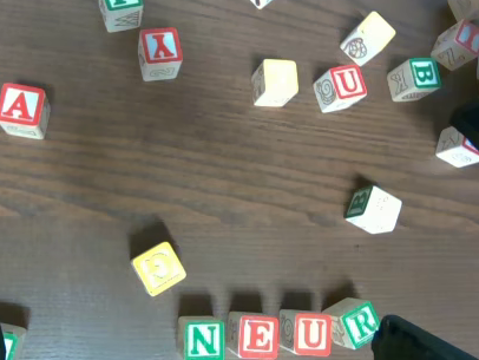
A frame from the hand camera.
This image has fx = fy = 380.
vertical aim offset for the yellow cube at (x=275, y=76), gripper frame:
Up 2.6 cm
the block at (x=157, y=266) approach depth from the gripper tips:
15.9 cm
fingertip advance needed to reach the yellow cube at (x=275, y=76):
26.5 cm
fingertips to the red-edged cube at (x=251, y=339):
Right 4.9 cm, down 14.4 cm and forward 13.9 cm
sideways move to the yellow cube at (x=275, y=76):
Right 7.5 cm
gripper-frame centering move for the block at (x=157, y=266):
Left 2.0 cm and down 9.2 cm
